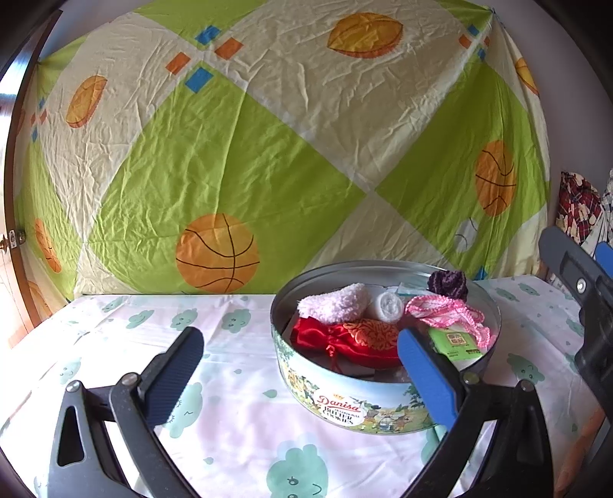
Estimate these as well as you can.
The scene depth at the point at <359, 95> is 27.9 centimeters.
Depth comparison of the table cover at <230, 421> and the round cookie tin at <356, 410>: the farther is the table cover.
The distance from the camera to the dark purple scrunchie at <448, 282> is 22.7 centimeters.
distance from the green packet at <454, 341> to the white roll at <389, 307> is roughly 8.7 centimeters
The Euclidean distance from the fluffy pink sock at <335, 304> to the round cookie tin at <356, 410> measures 9.8 centimeters.
Of the two, the red drawstring pouch at <345, 343> and the white roll at <389, 307>, the farther is the white roll.
The direct distance between the dark purple scrunchie at <448, 282> and the red drawstring pouch at <345, 343> works out to 14.5 centimeters.
